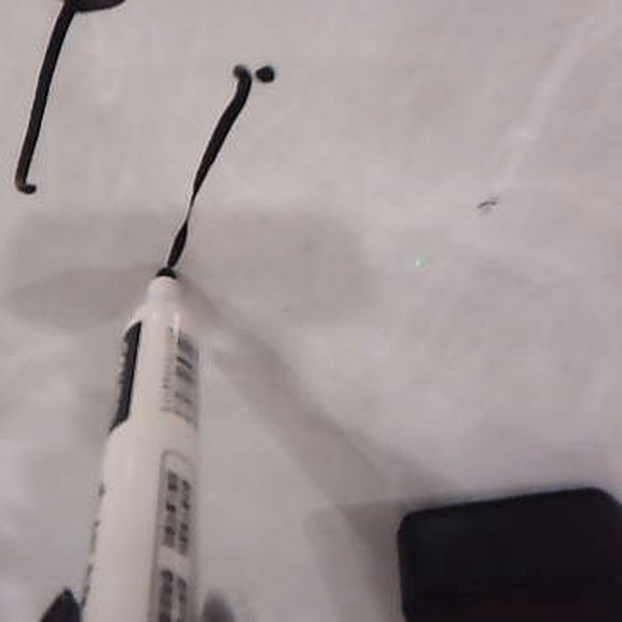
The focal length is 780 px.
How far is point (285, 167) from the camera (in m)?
0.155
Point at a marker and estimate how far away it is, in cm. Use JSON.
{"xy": [141, 571], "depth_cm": 9.6}
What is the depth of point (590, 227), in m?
0.147
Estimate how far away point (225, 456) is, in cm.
19.3
